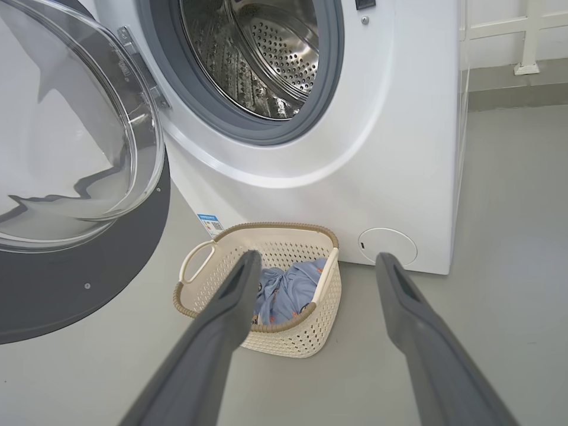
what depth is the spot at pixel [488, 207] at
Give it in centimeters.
58.9 centimeters
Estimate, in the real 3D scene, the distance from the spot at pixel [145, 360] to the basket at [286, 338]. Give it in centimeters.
36.9 centimeters
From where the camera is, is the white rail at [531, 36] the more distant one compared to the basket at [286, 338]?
Yes
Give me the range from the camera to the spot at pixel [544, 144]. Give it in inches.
26.7 inches
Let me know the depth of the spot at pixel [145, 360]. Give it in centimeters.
61.7 centimeters
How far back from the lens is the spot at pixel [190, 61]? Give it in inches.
19.8 inches
